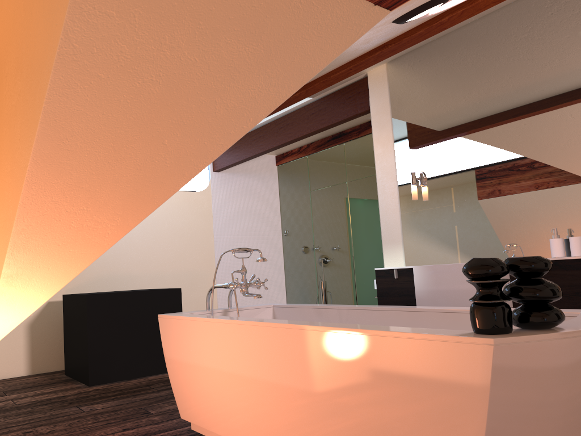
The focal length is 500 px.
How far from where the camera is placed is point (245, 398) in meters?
2.21

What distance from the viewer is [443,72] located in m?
3.69

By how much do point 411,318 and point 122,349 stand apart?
9.72 ft

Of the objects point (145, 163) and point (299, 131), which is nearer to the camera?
point (145, 163)

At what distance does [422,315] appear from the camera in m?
2.28

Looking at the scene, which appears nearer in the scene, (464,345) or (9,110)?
(464,345)

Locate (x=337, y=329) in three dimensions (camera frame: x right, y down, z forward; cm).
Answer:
(16, 31, 171)

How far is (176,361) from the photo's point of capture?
107 inches

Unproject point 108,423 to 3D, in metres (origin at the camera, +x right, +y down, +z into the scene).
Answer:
(-1.11, 1.14, 3.08)

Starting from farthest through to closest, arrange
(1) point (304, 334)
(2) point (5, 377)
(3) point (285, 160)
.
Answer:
(3) point (285, 160) → (2) point (5, 377) → (1) point (304, 334)

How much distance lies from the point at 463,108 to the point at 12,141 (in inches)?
115

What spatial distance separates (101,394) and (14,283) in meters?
2.34

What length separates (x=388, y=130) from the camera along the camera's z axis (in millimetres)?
4104

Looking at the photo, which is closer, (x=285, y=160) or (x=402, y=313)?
(x=402, y=313)

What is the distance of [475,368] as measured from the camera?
1302 mm

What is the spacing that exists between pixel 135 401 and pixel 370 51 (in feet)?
9.27

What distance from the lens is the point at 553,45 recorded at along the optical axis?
307cm

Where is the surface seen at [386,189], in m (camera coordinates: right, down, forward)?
(0.78, -0.40, 4.11)

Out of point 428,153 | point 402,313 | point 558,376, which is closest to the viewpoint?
point 558,376

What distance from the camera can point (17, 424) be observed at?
3181 mm

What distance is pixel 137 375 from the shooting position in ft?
14.7

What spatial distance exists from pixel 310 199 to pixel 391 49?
3777mm

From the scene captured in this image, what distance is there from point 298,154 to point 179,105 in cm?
532
